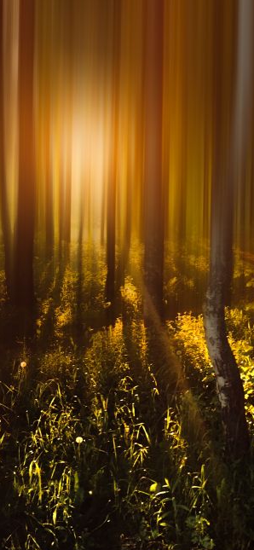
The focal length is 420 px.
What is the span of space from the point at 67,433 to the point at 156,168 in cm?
381

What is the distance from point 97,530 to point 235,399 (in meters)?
1.52

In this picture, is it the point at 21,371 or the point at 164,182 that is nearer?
the point at 21,371

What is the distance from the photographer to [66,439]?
379 cm

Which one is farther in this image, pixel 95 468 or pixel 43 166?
pixel 43 166

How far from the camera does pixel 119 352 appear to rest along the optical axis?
221 inches

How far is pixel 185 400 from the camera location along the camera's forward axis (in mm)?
4257

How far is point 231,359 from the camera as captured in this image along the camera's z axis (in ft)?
12.0

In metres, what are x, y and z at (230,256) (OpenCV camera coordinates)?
(0.85, -0.16, 3.48)

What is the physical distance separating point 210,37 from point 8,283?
7654 mm

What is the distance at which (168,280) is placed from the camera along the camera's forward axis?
9091 millimetres

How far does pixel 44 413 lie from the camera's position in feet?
13.3

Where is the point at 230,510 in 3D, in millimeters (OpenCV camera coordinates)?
(728, 1654, 3031)

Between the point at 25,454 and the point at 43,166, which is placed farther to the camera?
the point at 43,166

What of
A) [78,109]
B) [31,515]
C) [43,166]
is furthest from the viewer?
[43,166]

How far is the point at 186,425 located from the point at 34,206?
4458 millimetres

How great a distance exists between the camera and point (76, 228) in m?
19.6

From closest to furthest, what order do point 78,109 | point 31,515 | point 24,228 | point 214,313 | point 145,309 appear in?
point 31,515 < point 214,313 < point 145,309 < point 24,228 < point 78,109

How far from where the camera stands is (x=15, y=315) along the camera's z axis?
264 inches

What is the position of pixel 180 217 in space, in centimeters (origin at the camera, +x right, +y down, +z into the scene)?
(183, -199, 1446)

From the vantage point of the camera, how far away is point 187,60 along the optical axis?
1014 cm

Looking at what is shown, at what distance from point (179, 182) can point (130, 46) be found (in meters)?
6.34

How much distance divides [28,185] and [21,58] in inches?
75.5
